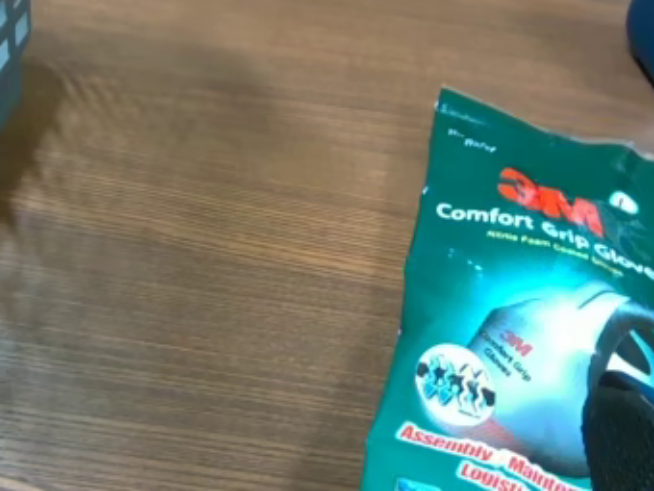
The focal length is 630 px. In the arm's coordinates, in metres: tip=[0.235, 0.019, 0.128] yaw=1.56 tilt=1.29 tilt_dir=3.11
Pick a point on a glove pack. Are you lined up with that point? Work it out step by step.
Glove pack: pixel (547, 320)
Going straight down, the gripper lands: below the picture
Offset right in the picture ≈ 0.131 m
Offset up in the picture ≈ 0.110 m
Picture right, in the arm's axes = (cos(yaw), sin(yaw)) = (cos(1.56), sin(1.56)) = (0.011, 1.000)
Picture up, in the arm's axes = (-sin(yaw), cos(yaw)) = (-1.000, 0.011)
Move = offset right · picture right + offset up · picture up = 0.131 · (0.011, 1.000) + 0.110 · (-1.000, 0.011) = (-0.109, 0.132) m
Goal = tip + move = (0.235, 0.019) + (-0.109, 0.132) = (0.126, 0.151) m
Length of the move = √((-0.109)² + 0.132²) = 0.171 m
Lined up (within 0.02 m)? 0.171 ≥ 0.02, so no
